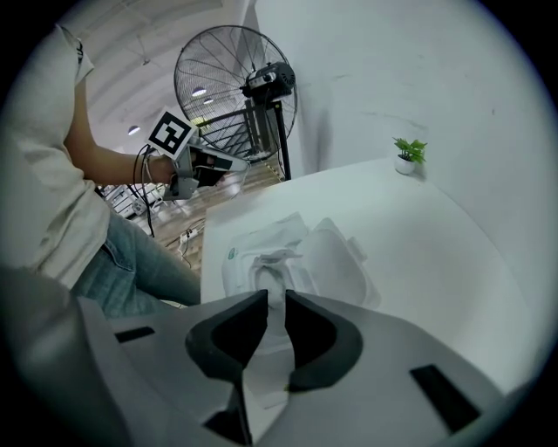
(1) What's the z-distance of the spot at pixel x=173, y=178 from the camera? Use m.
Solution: 0.21 m.
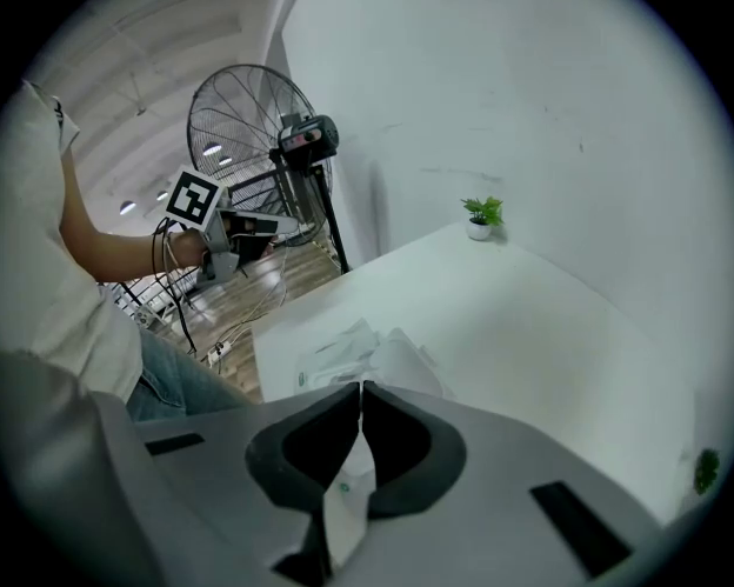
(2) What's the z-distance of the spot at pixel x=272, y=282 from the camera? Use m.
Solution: 1.60 m.
